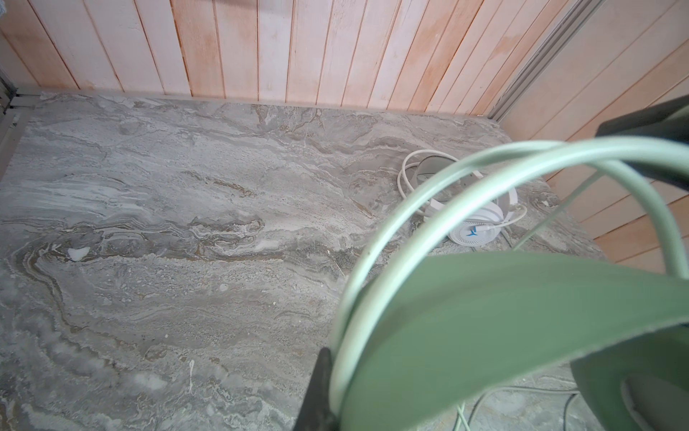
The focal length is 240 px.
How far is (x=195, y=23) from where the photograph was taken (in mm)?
433

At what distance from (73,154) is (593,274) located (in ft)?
1.886

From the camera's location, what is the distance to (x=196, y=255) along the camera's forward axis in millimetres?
340

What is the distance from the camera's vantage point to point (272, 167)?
0.454 m

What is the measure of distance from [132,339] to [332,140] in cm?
45.1

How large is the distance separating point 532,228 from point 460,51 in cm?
45.1

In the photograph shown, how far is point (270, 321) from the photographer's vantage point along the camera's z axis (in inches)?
12.64

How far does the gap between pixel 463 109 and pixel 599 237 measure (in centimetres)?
49.4

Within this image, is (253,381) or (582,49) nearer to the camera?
(253,381)

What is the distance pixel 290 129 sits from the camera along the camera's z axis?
52.0 centimetres

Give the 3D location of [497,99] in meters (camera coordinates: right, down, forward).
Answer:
(0.527, -0.378, 0.794)

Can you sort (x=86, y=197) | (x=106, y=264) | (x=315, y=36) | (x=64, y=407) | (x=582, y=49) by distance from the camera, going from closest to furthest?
(x=64, y=407), (x=106, y=264), (x=86, y=197), (x=315, y=36), (x=582, y=49)

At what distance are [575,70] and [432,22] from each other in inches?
16.82

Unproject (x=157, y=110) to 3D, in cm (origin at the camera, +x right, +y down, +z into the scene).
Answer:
(-33.8, -19.7, 45.4)

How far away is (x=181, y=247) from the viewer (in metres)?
0.341

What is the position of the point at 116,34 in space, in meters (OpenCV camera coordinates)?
(-0.378, -0.302, 0.414)

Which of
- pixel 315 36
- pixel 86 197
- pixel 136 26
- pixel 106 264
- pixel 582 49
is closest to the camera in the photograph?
pixel 106 264

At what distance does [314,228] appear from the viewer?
16.16 inches

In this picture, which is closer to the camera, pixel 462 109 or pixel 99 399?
pixel 99 399

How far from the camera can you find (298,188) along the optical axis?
1.459 ft

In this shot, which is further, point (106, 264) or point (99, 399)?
point (106, 264)

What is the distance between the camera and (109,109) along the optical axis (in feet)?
1.407

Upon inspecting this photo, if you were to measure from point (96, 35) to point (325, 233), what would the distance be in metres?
0.498
